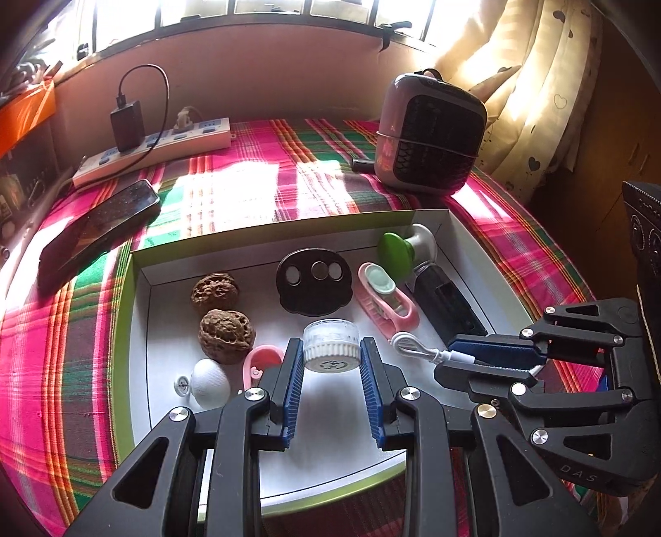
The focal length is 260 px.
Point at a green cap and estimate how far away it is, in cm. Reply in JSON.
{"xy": [395, 252], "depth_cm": 16.5}
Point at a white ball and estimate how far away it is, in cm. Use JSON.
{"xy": [210, 385], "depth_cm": 9.7}
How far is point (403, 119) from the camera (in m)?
0.196
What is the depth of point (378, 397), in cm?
7.7
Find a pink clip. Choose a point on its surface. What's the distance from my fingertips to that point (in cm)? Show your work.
Where the fingertips would meet: pixel (329, 346), depth ≈ 13.1 cm
Pink clip: pixel (388, 321), depth ≈ 15.0 cm
Ahead = object depth - fingertip depth = 15.0 - 13.1 = 1.9 cm
Right of the fingertips ≈ 3.6 cm
Down from the fingertips ≈ -1.0 cm
Distance = √(ahead² + right² + down²) = √(1.9² + 3.6² + (-1.0)²) = 4.2 cm
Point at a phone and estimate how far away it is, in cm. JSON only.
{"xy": [115, 219], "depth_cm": 16.9}
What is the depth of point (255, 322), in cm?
14.4
